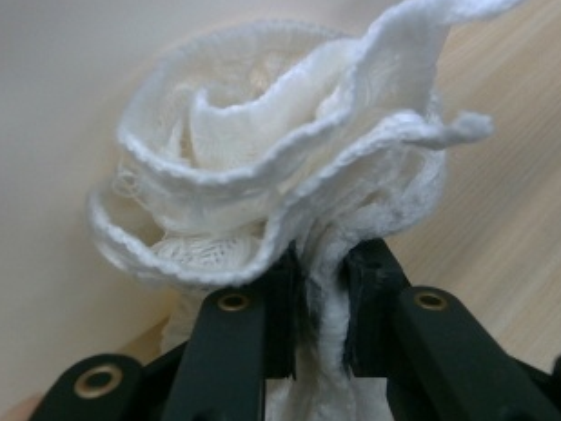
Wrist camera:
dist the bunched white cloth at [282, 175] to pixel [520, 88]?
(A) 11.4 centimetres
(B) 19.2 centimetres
(B)
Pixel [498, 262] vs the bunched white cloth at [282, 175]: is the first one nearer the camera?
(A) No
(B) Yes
(A)
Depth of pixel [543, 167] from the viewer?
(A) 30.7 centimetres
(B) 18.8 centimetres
(B)
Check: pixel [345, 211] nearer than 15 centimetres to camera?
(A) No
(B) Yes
(B)
